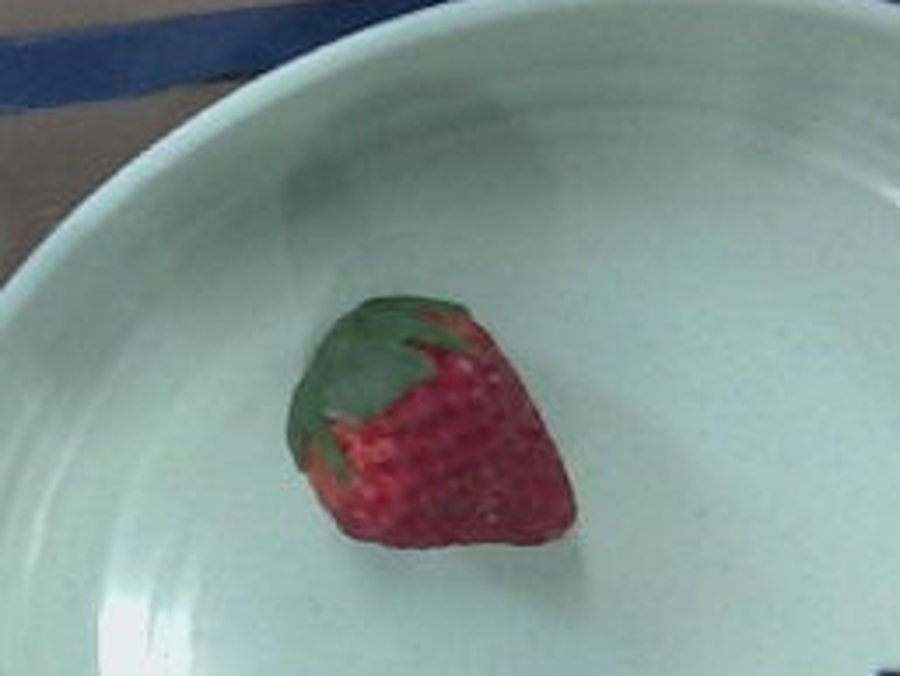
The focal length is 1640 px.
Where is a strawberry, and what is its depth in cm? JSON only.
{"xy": [421, 446], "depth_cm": 19.8}
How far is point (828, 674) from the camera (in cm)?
23.5
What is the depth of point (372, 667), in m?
0.23
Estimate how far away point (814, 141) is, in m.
0.20
